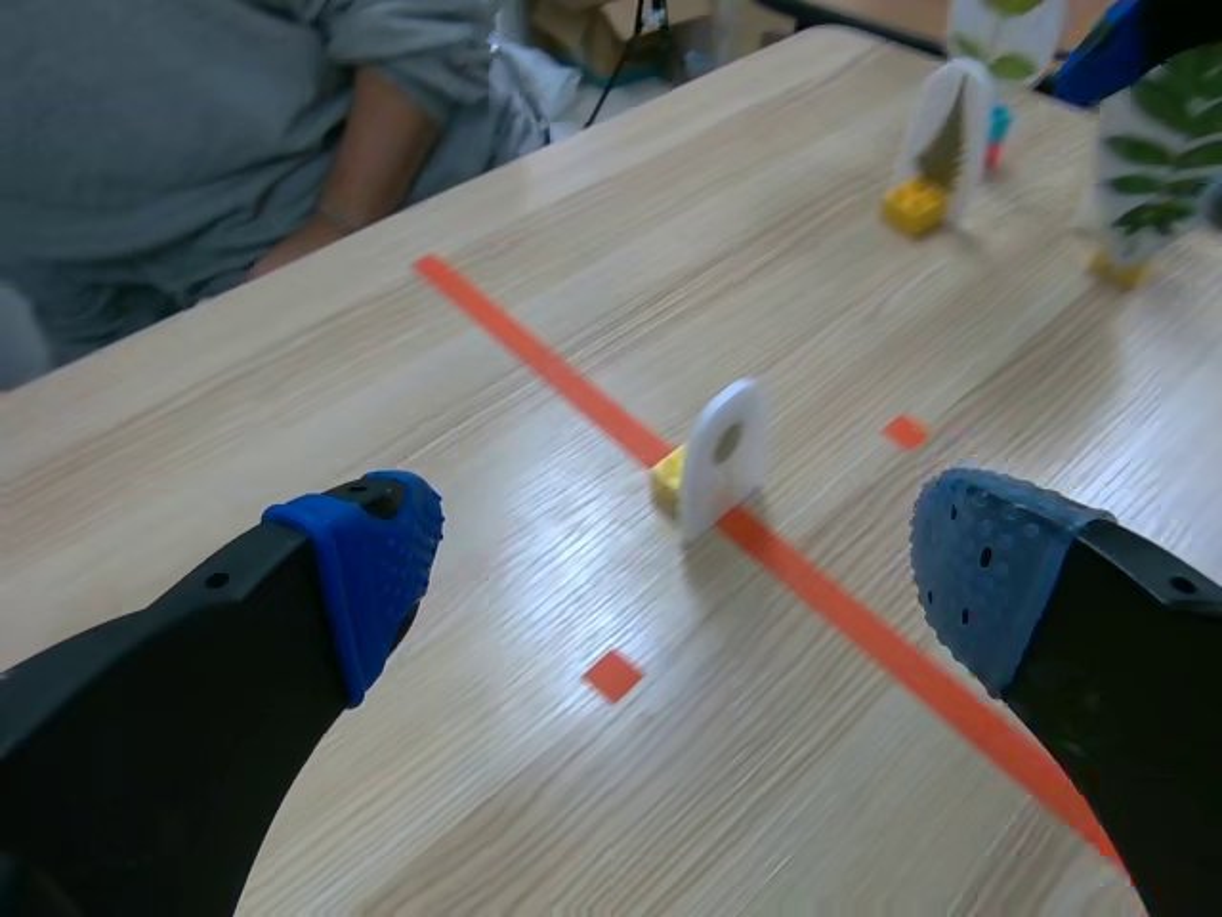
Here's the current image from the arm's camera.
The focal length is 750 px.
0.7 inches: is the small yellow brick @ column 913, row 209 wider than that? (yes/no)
yes
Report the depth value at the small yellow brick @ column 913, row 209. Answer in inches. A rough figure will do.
21 inches, roughly.
